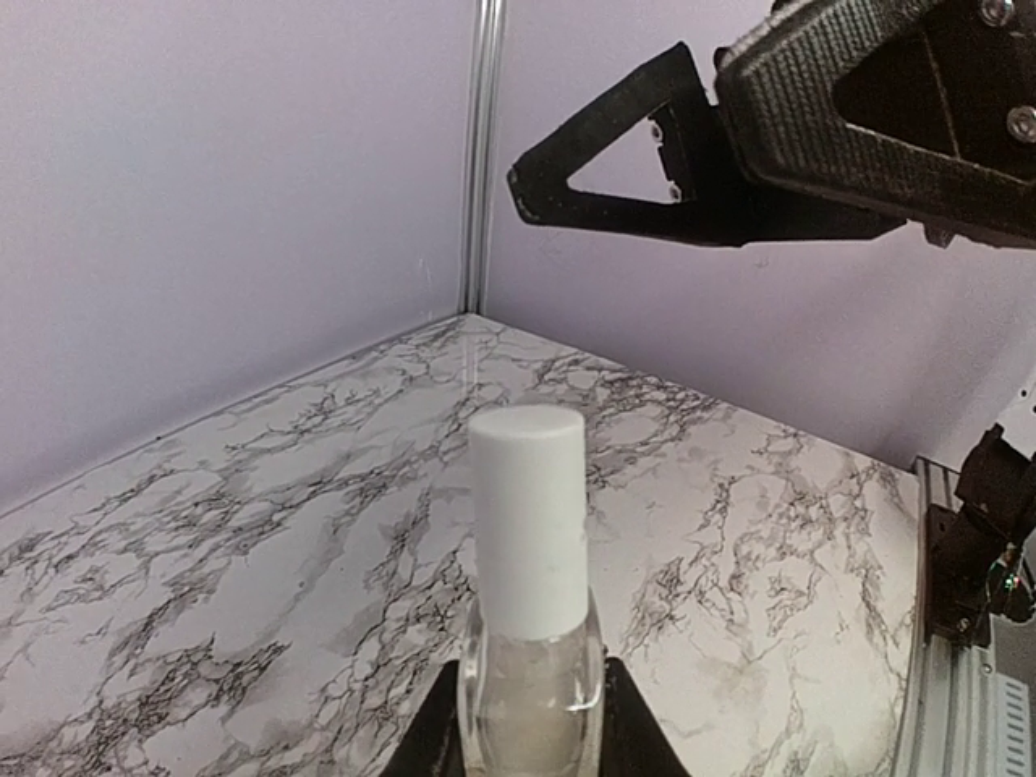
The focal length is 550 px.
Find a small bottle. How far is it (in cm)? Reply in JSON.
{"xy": [530, 687], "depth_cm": 7.1}
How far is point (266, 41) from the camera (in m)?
0.47
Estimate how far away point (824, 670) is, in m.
0.32
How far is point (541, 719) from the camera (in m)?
0.07
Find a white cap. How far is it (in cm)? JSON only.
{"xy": [526, 452], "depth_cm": 6.6}
